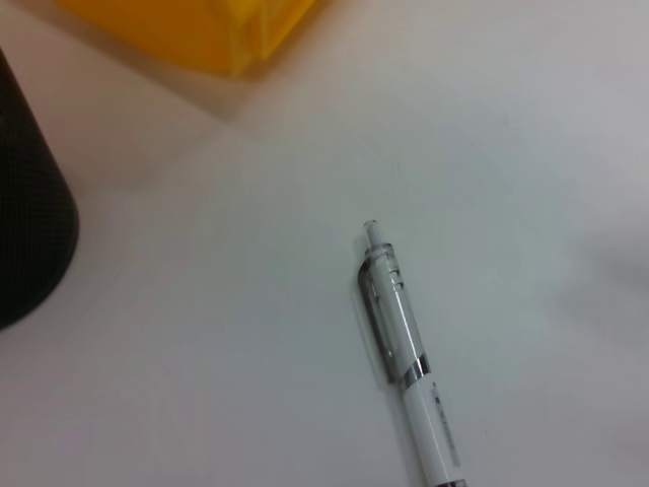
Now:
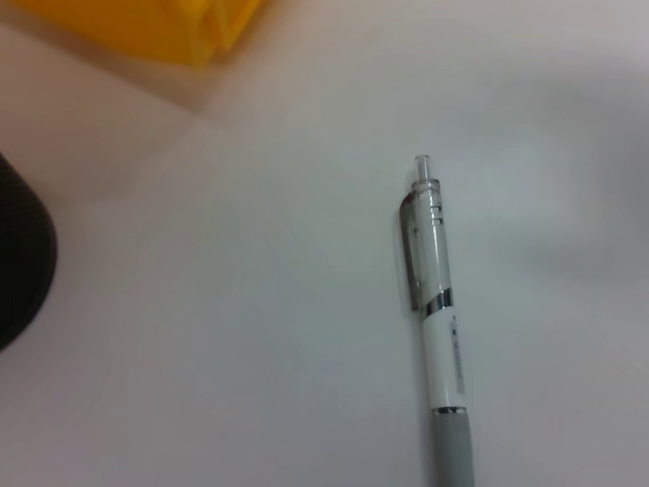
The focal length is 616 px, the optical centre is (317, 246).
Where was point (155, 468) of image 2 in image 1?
[154, 458]
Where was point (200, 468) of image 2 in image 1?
[200, 462]
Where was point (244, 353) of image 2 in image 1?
[254, 352]
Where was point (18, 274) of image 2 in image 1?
[40, 250]
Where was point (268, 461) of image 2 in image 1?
[269, 461]
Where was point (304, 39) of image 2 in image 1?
[334, 62]
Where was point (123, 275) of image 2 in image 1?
[140, 266]
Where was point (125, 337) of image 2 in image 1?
[136, 326]
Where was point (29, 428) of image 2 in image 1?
[31, 408]
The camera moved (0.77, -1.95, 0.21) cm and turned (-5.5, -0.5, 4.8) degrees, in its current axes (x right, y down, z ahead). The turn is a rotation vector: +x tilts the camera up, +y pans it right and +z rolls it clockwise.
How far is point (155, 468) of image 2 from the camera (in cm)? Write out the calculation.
In image 1: (154, 458)
Lens distortion: small
With the camera's turn undone = (154, 458) rotated by (5.5, 0.5, -4.8) degrees = (180, 406)
Parallax in y = 406 - 468 = -62 px
Pixels from centre = 406 - 246 = 160 px
Depth = (focal length × move down - pixels from centre × move ahead) / parallax = (616 × (-1.95) - 160 × 0.21) / (-62) = (-1201.2 - 33.6) / (-62) = -1234.8 / (-62) = 19.9 cm
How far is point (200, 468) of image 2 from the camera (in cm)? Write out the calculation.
In image 1: (200, 462)
Lens distortion: small
With the camera's turn undone = (200, 462) rotated by (5.5, 0.5, -4.8) degrees = (224, 406)
Parallax in y = 406 - 468 = -62 px
Pixels from centre = 406 - 246 = 160 px
Depth = (focal length × move down - pixels from centre × move ahead) / parallax = (616 × (-1.95) - 160 × 0.21) / (-62) = (-1201.2 - 33.6) / (-62) = -1234.8 / (-62) = 19.9 cm
